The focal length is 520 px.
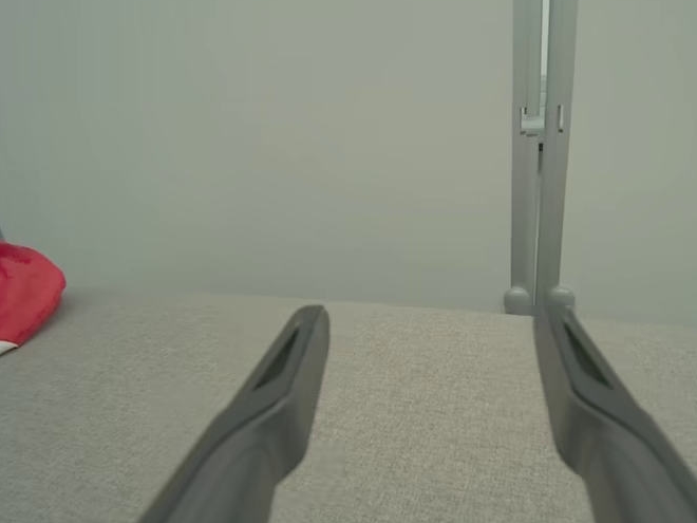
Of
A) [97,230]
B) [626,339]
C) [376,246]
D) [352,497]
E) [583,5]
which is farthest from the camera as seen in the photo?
[97,230]

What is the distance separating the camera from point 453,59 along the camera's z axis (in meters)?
0.623

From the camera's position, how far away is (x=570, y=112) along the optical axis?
1.950ft

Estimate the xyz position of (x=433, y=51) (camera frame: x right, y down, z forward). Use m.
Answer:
(0.104, -0.255, 0.628)

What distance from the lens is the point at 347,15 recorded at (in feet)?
2.135

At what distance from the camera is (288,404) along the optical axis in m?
0.086

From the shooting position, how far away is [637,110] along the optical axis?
567 millimetres

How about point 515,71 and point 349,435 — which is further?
point 515,71

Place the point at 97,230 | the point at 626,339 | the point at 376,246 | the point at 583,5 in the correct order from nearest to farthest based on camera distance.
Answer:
1. the point at 626,339
2. the point at 583,5
3. the point at 376,246
4. the point at 97,230

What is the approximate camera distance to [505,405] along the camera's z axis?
12.04 inches

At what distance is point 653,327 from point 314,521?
0.301 metres

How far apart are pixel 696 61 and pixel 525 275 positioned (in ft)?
1.021

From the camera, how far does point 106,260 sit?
0.911 meters

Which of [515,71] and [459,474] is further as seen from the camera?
[515,71]

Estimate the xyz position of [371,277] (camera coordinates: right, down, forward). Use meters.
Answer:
(0.034, 0.023, 0.753)

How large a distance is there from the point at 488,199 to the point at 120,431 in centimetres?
49.1

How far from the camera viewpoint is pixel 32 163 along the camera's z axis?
894 mm

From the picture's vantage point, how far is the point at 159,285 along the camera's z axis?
0.891 m

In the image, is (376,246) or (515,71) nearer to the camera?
(515,71)

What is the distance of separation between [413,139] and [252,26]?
254 millimetres

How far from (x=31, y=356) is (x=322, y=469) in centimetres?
29.4

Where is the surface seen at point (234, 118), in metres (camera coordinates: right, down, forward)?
(-0.154, -0.197, 0.747)

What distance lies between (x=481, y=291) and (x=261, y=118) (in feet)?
1.251
